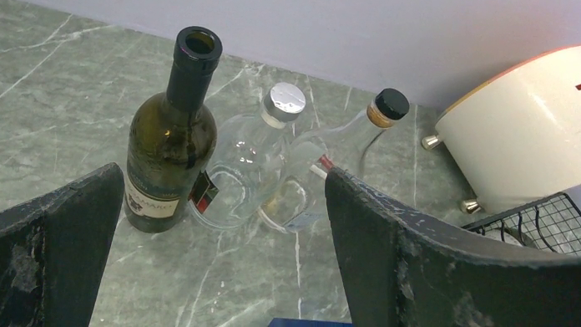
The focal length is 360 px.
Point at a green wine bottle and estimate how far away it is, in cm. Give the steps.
Pixel: (173, 126)
Edges: (137, 112), (213, 148)
Size in the image = sqrt((213 - 137)^2 + (148 - 112)^2) = 84 px
Physical size: about 7.0 cm
Depth = focal length * physical size / size in the image = 360 * 7.0 / 84 = 30.0 cm
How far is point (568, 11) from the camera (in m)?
0.54
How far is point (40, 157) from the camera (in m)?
0.45
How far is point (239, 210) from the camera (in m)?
0.41
